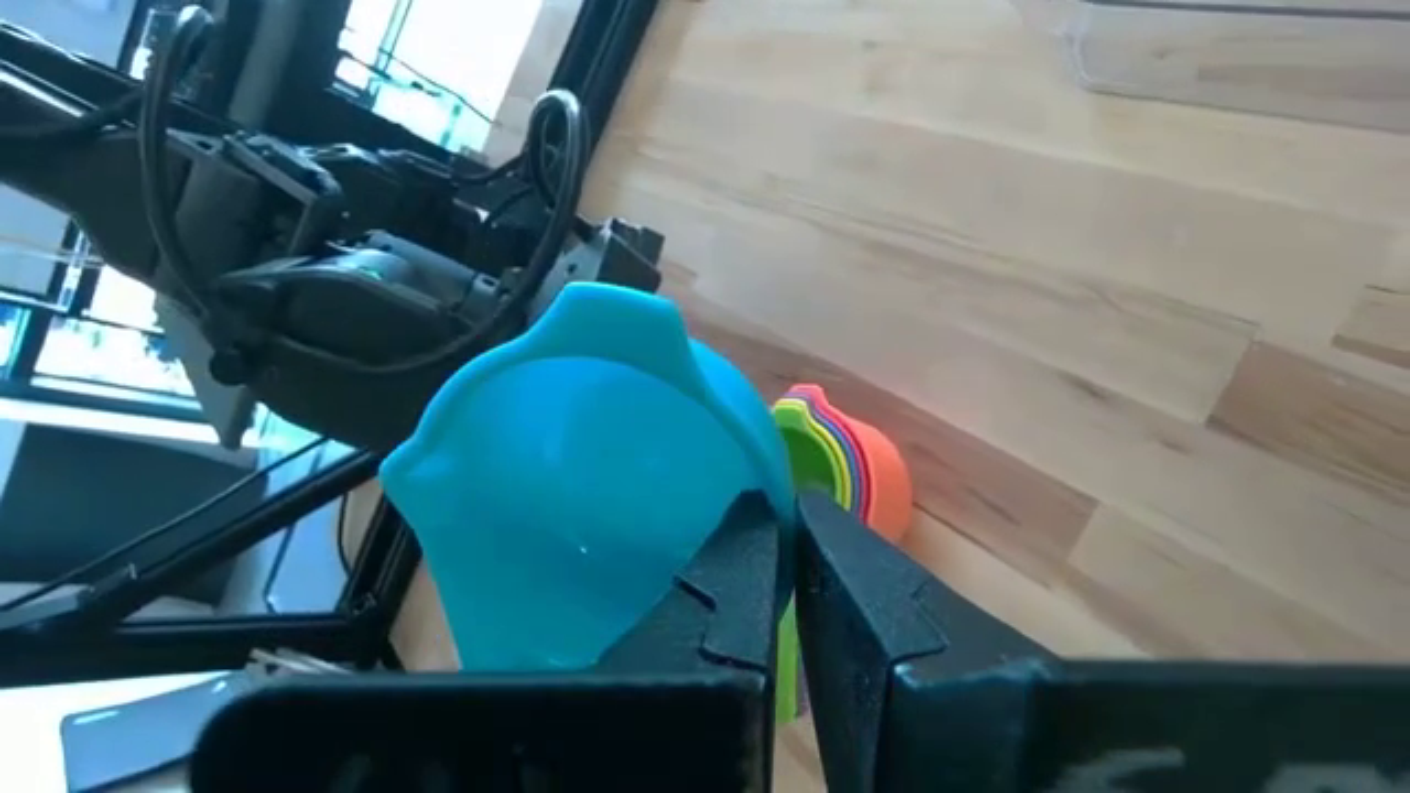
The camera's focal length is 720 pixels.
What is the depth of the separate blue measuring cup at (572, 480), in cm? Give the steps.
True size ≈ 6.0 cm
Opposite edges: (432, 575), (735, 370)
Size in the image = √((735 - 432)² + (575 - 370)²) = 366 px
Distance from the camera = focal length × true size / size in the image = 720 × 6.0 / 366 = 11.8 cm
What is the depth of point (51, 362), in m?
2.721
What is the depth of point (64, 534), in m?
2.701
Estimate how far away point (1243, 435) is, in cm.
26.9
